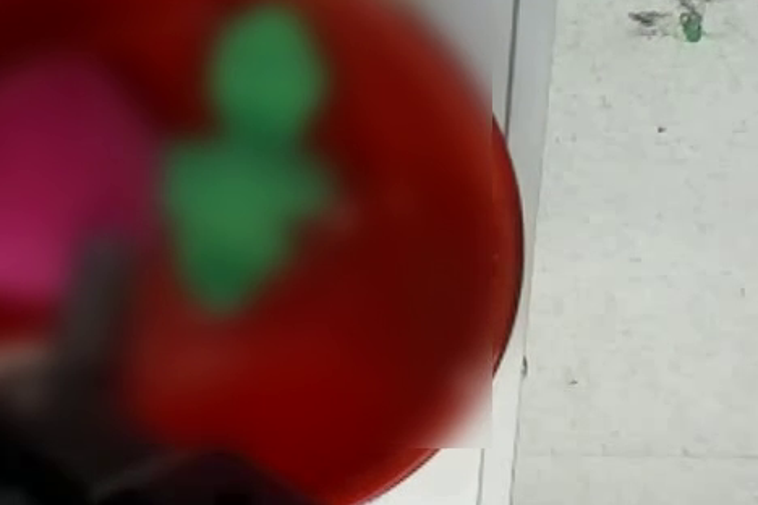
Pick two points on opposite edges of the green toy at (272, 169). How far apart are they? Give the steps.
True span ≈ 3.5 cm
Edges: (203, 138), (332, 196)
Apparent span = sqrt((332 - 203)^2 + (196 - 138)^2) = 141 px
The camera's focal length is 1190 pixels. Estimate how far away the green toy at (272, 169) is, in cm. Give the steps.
Distance from the camera = focal length * true span / apparent span = 1190 * 3.5 / 141 = 29.5 cm
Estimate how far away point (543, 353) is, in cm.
127.1
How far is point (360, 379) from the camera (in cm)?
28.6
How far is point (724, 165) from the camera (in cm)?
116.4
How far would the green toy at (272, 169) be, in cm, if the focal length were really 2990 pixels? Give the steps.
Distance from the camera = focal length * true span / apparent span = 2990 * 3.5 / 141 = 74.2 cm
